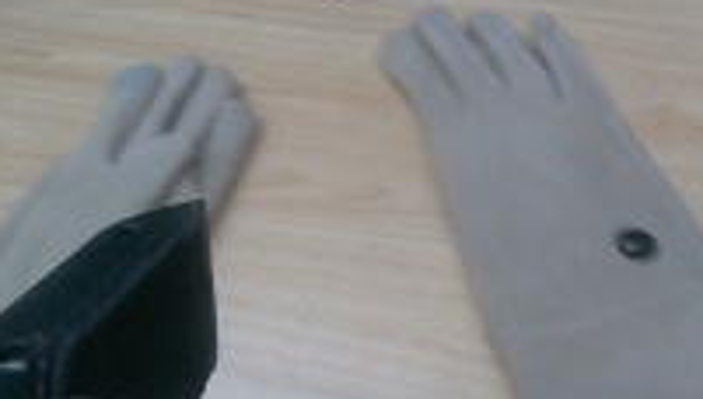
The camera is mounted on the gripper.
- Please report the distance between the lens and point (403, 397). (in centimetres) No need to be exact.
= 24
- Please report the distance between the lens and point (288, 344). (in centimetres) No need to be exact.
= 26
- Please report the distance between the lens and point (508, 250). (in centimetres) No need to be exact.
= 26
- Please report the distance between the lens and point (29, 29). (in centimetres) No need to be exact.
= 43
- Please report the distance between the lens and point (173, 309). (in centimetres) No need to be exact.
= 8
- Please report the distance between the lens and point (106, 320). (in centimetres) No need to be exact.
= 7
